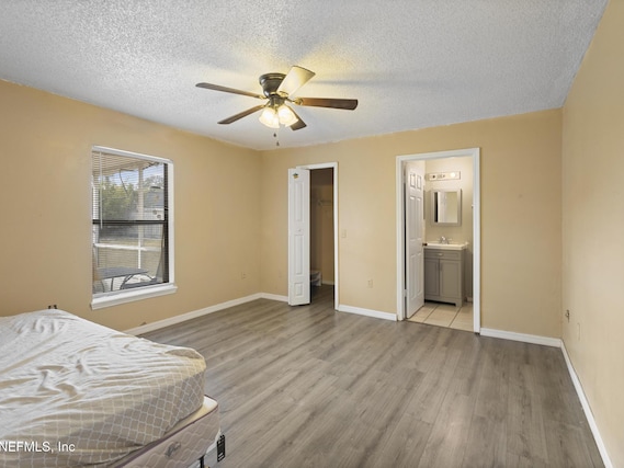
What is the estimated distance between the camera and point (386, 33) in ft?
6.58

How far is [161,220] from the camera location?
3.92 m

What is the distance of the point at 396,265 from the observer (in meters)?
4.19

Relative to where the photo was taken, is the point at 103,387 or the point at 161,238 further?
the point at 161,238

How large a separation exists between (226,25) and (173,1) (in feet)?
1.03

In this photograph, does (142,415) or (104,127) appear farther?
(104,127)

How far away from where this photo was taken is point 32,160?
2777 mm

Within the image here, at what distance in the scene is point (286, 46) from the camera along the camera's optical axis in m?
2.14

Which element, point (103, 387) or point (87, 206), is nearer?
point (103, 387)

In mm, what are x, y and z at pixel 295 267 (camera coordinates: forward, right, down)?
(4917, -259, 531)

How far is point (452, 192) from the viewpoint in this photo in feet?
17.1

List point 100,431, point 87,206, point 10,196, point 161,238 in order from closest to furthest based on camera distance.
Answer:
point 100,431 < point 10,196 < point 87,206 < point 161,238

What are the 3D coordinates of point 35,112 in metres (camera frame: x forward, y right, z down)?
(2.79, -2.49, -1.10)

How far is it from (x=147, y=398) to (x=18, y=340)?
4.08 feet

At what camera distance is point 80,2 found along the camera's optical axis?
172cm

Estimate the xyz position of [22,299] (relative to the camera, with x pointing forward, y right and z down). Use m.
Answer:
(2.72, -2.55, 0.58)

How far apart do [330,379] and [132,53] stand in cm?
290

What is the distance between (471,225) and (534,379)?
2.95 metres

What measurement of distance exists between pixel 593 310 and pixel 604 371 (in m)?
0.41

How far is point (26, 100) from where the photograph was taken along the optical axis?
2.74 metres

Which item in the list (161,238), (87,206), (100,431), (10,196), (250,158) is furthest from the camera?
(250,158)

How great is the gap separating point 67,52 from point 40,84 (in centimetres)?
83

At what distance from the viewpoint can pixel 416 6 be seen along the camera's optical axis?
1.77m
